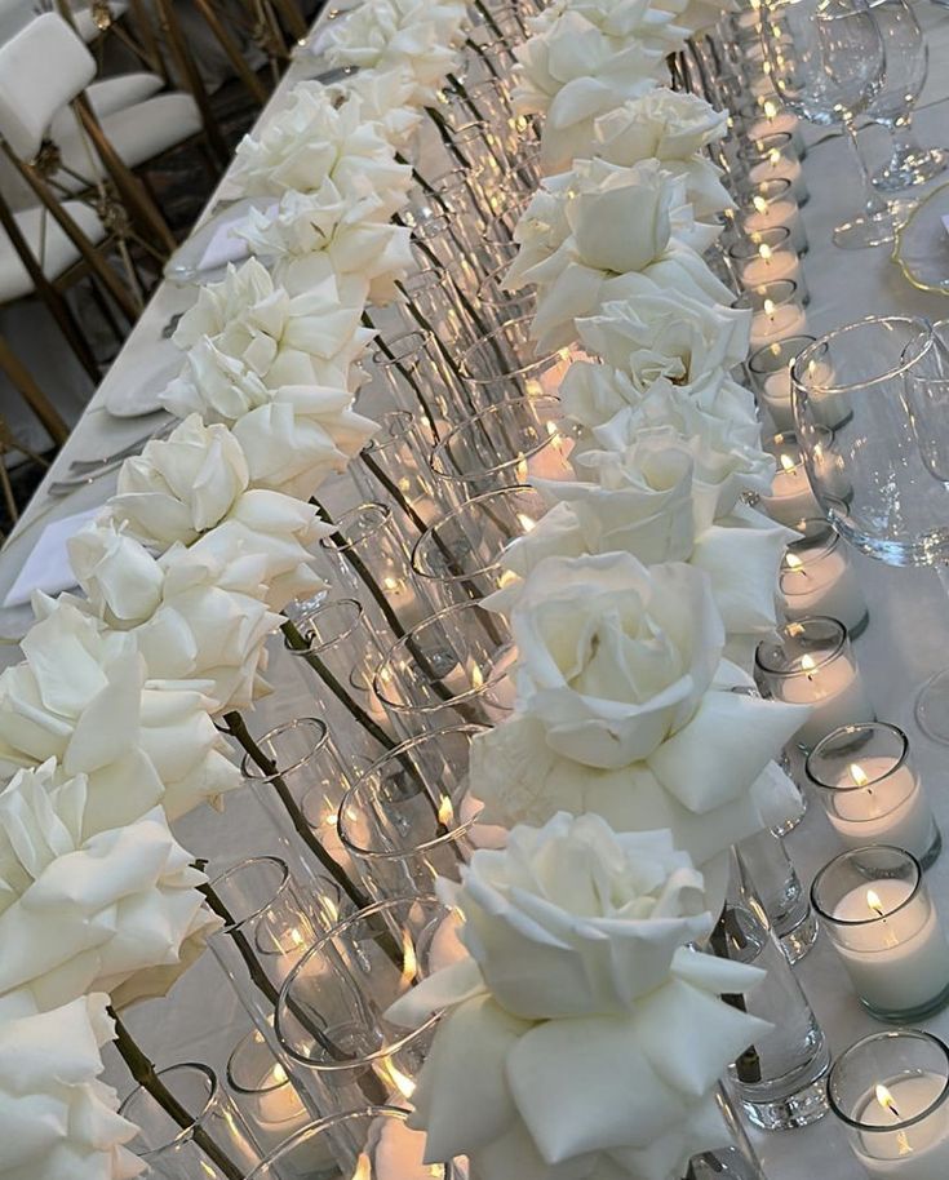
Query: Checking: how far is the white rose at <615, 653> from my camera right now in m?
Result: 1.007 meters
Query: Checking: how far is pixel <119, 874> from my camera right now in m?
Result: 1.145 meters
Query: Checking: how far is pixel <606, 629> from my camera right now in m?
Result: 1.010 meters
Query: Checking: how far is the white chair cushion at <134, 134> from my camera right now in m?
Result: 4.866 meters
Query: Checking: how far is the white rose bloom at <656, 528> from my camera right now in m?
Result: 1.142 meters
